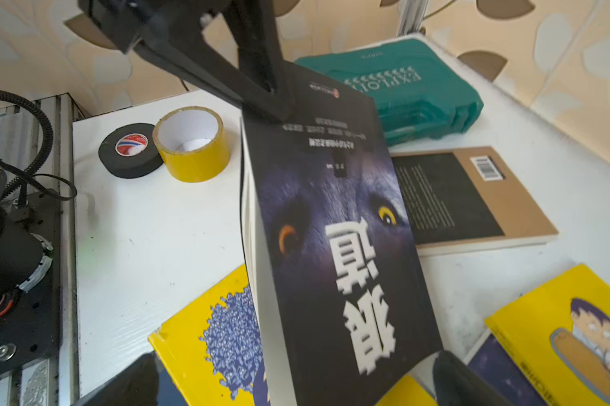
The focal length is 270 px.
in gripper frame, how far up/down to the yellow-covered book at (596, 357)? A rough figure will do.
Down by 12 centimeters.
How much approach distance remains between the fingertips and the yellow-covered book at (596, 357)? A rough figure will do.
10 centimeters.
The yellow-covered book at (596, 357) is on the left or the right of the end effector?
Right.
